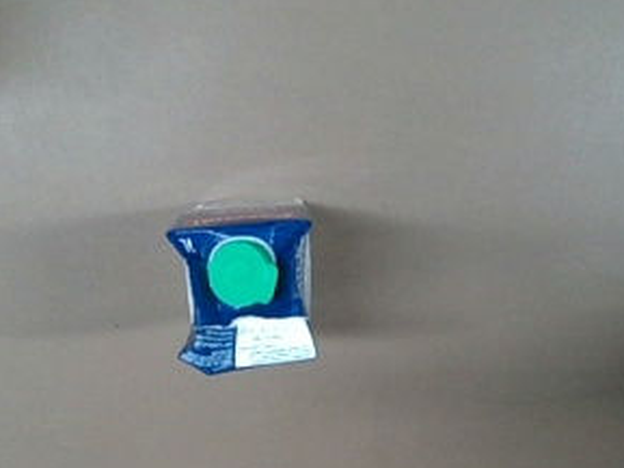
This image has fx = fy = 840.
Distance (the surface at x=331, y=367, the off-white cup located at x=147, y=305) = no off-white cup visible
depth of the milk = 15.5 inches
